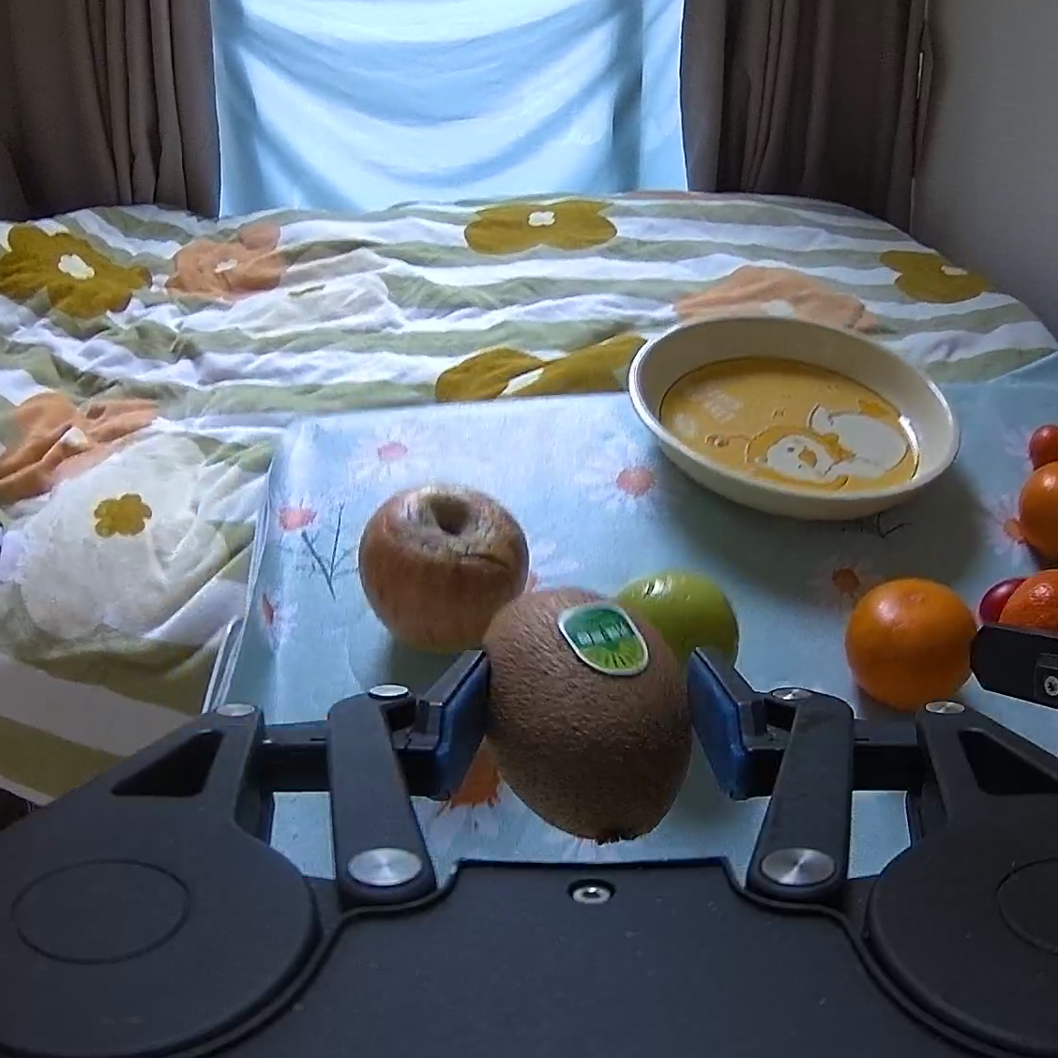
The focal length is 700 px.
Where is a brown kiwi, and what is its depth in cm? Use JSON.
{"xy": [594, 748], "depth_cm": 12.0}
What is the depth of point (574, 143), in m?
1.522
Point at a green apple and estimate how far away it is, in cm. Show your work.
Pixel: (687, 609)
Edge pixels: (650, 575), (735, 657)
Size in pixels = √((735 - 650)² + (657 - 575)²) = 118 px
Actual size ≈ 4.6 cm
Distance from the camera = focal length × actual size / size in pixels = 700 × 4.6 / 118 = 27.3 cm
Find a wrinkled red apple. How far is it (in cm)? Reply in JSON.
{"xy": [443, 553], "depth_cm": 26.4}
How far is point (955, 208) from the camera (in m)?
1.293
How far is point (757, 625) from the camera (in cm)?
31.2
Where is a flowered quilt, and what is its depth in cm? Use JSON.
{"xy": [83, 393], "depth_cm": 81.4}
